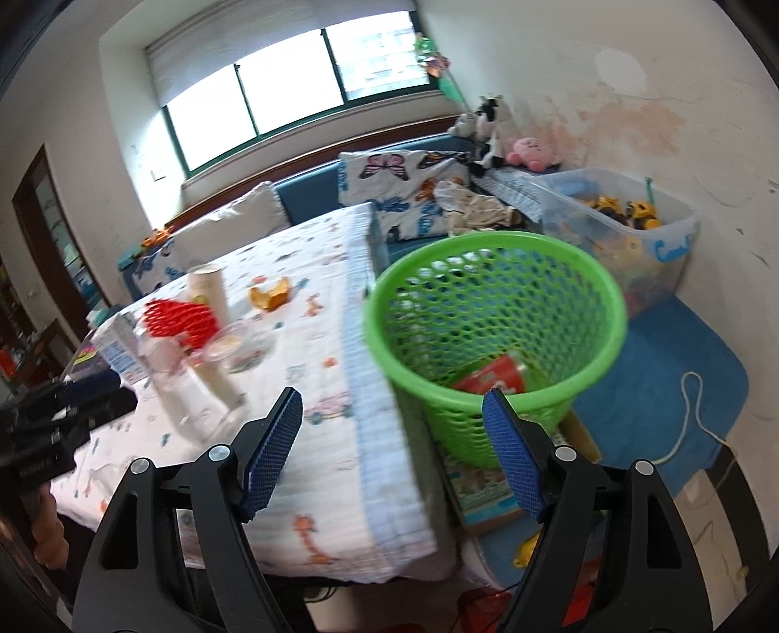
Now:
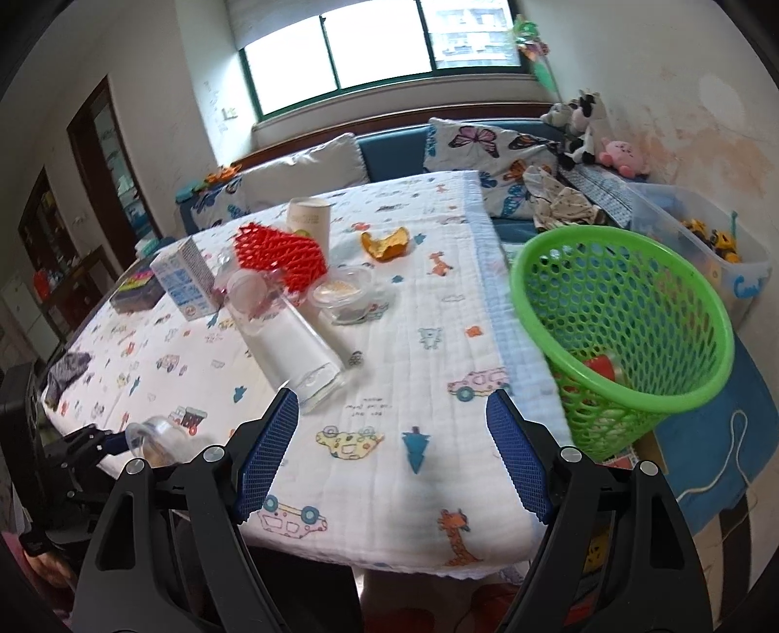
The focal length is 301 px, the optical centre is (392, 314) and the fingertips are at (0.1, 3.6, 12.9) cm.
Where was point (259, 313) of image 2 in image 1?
[175, 371]
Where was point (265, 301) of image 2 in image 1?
[178, 360]
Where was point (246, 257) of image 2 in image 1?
[154, 327]
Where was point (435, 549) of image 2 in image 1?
[293, 547]
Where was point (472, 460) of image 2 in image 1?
[318, 473]
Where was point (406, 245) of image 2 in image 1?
[288, 292]
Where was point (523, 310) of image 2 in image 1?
[370, 337]
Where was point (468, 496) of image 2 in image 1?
[315, 503]
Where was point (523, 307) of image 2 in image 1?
[370, 334]
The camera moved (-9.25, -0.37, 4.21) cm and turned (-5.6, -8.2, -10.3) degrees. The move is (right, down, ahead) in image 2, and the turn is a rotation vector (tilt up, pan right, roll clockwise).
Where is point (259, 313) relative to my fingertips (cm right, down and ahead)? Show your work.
Match in image 1: (175, 371)
Lens distortion: too large to triangulate
Depth ≈ 27.9 cm
Right of the camera ≈ -13.2 cm
Down from the camera ≈ 0.0 cm
From the fingertips = (right, down, depth) - fingertips = (-13.2, 0.0, 27.9) - (0.1, 3.6, 12.9) = (-13.3, -3.6, 15.0) cm
Between the fingers? no
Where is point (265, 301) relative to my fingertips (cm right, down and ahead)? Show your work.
Match in image 1: (178, 360)
Lens distortion: too large to triangulate
Depth ≈ 28.5 cm
Right of the camera ≈ -12.9 cm
Down from the camera ≈ -1.3 cm
From the fingertips = (right, down, depth) - fingertips = (-12.9, -1.3, 28.5) - (0.1, 3.6, 12.9) = (-13.0, -4.9, 15.6) cm
Between the fingers? no
